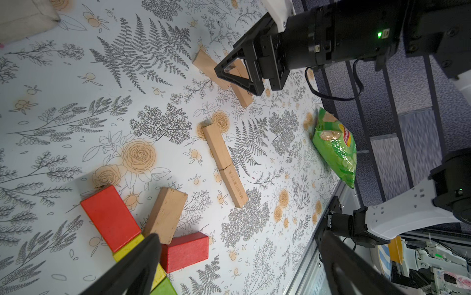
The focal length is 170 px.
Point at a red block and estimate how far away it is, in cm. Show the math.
Position in the image: (105, 208)
Opposite edges: (96, 193), (127, 243)
Span in pixels = √((127 − 96)² + (243 − 193)²) = 59 px
Real span ≈ 5.9 cm
Depth = focal length × real span ÷ span in pixels = 170 × 5.9 ÷ 59 = 17.0 cm
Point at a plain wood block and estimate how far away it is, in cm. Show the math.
Position in the image: (169, 204)
Opposite edges: (151, 210), (178, 220)
Span in pixels = √((178 − 151)² + (220 − 210)²) = 29 px
Real span ≈ 3.6 cm
Depth = focal length × real span ÷ span in pixels = 170 × 3.6 ÷ 29 = 21.1 cm
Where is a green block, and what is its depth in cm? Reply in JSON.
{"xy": [165, 284], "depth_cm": 19.5}
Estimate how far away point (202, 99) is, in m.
0.30
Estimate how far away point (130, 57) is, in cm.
22.8
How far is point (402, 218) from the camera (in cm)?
36.5
